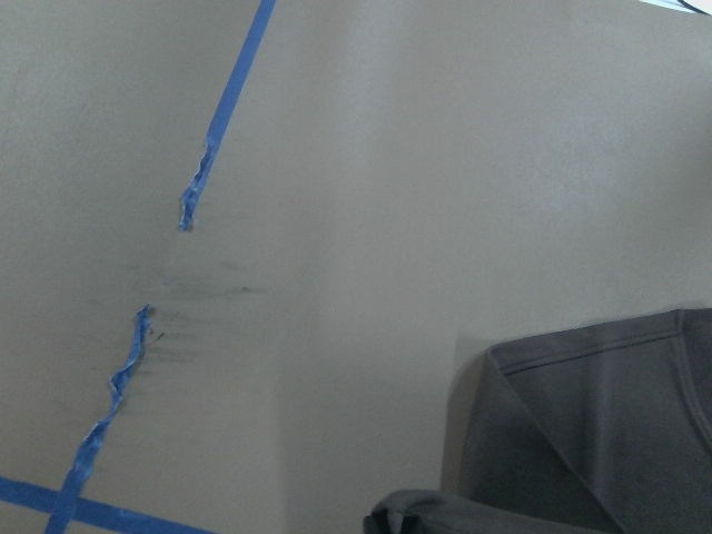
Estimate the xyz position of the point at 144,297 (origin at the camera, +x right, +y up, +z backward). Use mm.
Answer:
(-113, -15, -277)

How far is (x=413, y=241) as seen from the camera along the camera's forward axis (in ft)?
0.984

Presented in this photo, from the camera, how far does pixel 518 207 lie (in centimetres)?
31.3

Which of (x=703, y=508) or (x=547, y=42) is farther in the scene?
(x=547, y=42)

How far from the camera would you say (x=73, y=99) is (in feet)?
1.026

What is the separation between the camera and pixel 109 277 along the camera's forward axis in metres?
0.279

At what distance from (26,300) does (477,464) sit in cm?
24.8

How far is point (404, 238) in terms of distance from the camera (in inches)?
11.81

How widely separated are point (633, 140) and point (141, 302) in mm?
316

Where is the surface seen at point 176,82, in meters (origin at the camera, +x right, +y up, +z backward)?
(-0.112, 0.116, -0.322)

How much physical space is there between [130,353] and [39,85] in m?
0.180

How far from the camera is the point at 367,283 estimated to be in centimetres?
28.9

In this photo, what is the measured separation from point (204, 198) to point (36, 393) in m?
0.132

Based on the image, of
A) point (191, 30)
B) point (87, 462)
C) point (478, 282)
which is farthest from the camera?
point (191, 30)

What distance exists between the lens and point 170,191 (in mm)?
298

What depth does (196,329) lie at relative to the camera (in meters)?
0.273

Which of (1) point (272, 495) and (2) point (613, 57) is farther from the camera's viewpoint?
(2) point (613, 57)

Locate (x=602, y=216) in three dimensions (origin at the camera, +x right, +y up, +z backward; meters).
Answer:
(0.150, 0.033, -0.315)

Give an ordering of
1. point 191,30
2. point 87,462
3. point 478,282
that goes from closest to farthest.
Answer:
point 87,462 < point 478,282 < point 191,30

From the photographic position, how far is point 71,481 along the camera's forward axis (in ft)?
0.803

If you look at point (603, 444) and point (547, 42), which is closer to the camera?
point (603, 444)

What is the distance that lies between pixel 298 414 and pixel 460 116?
0.681 ft

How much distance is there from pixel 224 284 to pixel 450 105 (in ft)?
0.596
